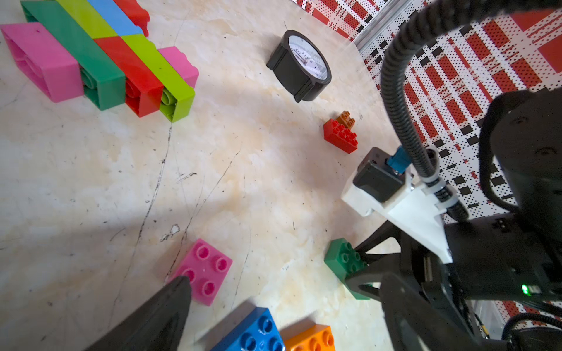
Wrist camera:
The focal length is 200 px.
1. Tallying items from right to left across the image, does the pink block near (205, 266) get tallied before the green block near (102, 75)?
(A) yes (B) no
A
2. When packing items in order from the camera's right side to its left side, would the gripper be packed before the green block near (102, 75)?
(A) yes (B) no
A
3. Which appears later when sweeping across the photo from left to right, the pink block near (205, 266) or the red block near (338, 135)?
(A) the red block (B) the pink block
A
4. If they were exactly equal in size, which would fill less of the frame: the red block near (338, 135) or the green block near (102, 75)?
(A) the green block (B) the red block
B
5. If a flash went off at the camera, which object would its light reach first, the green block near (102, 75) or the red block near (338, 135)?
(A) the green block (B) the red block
A
